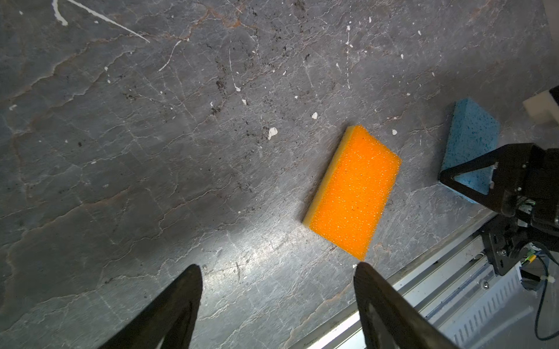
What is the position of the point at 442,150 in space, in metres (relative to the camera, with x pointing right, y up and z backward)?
(0.228, 0.020, -0.273)

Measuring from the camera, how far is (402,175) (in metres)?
0.247

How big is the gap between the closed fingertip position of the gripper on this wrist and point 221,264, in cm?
10.1

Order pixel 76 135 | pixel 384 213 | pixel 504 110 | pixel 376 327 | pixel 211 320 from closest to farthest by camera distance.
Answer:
pixel 376 327, pixel 76 135, pixel 211 320, pixel 384 213, pixel 504 110

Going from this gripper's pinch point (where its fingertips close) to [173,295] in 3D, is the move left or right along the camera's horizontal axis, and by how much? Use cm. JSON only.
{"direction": "left", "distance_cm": 3.9}

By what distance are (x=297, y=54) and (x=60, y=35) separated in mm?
196

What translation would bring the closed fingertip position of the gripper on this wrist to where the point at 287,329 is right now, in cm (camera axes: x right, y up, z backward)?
(0.8, -9.8, -9.6)

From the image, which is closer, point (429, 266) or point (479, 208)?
point (429, 266)

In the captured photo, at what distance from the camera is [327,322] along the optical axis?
205 mm

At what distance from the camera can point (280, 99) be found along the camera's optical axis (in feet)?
0.659

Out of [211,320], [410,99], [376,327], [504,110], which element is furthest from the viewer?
[504,110]

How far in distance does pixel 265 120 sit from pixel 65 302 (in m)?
0.202

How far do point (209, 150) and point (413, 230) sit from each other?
0.850 ft

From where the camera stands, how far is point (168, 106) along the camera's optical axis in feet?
0.552

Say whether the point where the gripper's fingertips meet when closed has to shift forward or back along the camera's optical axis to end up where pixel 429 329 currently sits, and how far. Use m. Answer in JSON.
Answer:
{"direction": "back", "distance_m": 0.037}

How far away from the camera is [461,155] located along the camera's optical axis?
0.256 metres

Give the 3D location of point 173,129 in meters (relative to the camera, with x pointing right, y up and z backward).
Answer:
(-0.091, 0.029, -0.169)

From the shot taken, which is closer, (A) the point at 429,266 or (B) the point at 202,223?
(B) the point at 202,223

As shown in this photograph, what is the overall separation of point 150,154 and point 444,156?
34.6 centimetres

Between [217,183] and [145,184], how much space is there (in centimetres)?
5.7

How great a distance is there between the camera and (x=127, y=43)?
6.35 inches

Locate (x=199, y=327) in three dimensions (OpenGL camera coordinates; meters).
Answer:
(-0.068, -0.129, -0.167)

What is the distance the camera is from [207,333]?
0.168m

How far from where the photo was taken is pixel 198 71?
0.177 metres

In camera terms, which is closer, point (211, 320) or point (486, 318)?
point (211, 320)

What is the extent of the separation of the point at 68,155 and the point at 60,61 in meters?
0.067

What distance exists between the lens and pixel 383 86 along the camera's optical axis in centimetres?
24.5
